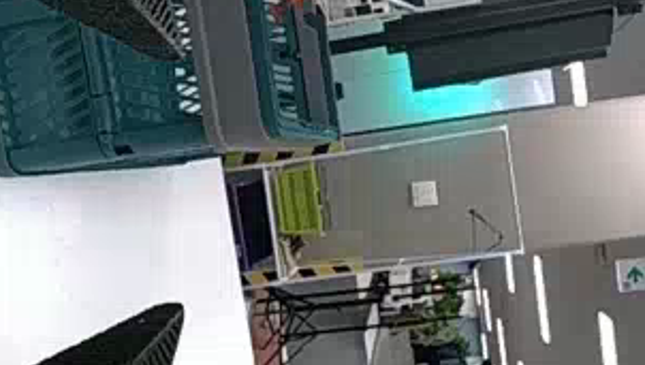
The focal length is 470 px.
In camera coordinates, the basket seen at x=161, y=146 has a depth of 0.39 m.
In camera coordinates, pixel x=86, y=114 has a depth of 0.40 m.
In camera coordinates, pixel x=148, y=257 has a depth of 0.62 m.
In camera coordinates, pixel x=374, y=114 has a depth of 2.38 m.
